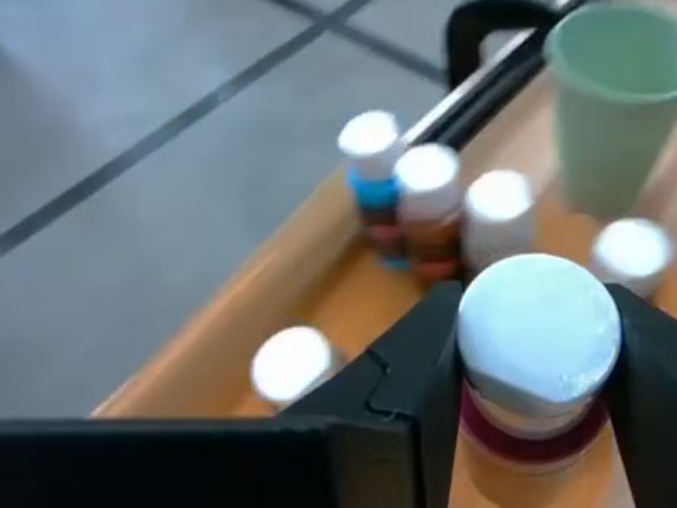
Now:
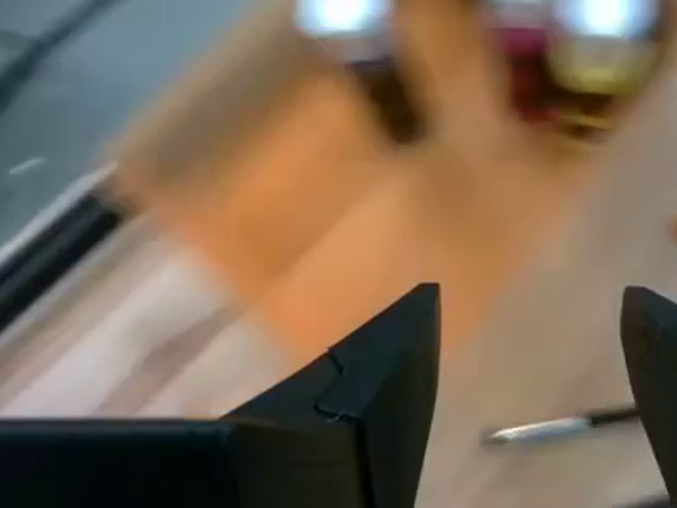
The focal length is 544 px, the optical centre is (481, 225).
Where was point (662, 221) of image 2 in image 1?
out of view
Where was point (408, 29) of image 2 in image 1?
[352, 323]
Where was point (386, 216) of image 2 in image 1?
out of view
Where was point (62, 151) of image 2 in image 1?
out of view
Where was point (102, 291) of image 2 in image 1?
out of view
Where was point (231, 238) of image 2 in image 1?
out of view
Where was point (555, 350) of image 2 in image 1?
out of view
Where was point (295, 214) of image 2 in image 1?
out of view
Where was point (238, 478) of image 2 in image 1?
on the gripper
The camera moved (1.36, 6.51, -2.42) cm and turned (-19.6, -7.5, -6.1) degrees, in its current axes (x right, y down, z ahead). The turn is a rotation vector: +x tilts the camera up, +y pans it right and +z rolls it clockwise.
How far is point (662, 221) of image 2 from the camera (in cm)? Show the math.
In image 1: out of view, so can't triangulate
Estimated depth ≈ 28.3 cm
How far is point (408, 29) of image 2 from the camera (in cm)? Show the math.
In image 1: (352, 323)
Lens distortion: small
Corrected for the turn = (352, 323) rotated by (19.6, 7.5, 6.1) degrees = (426, 125)
Shift in y = 125 - 29 = 96 px
Pixels from centre = 125 - 225 = -100 px
Depth = (focal length · move down - pixels from centre · move ahead) / shift = (544 · 6.51 - (-100) · (-2.42)) / 96 = (3541.44 - 242) / 96 = 3299.44 / 96 = 34.4 cm
